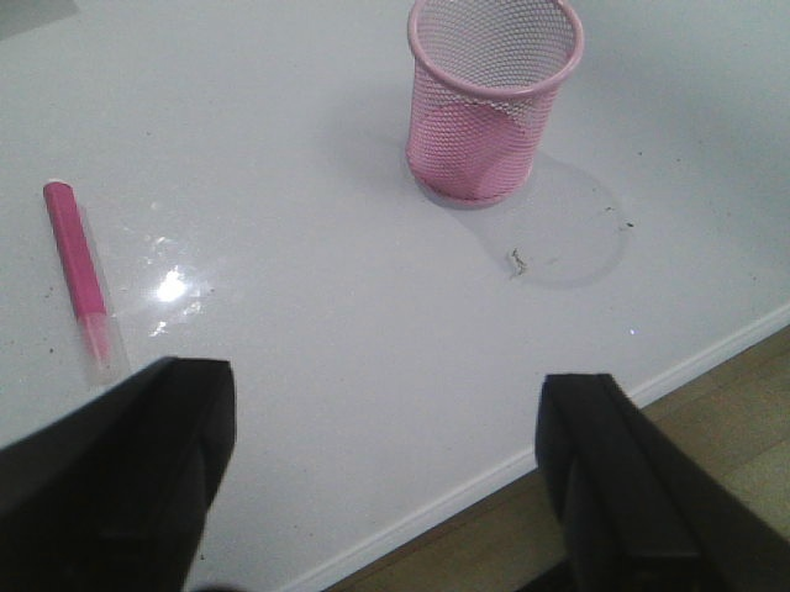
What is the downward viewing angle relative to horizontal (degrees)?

Around 65 deg

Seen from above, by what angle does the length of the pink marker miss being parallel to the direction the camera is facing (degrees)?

Around 28 deg

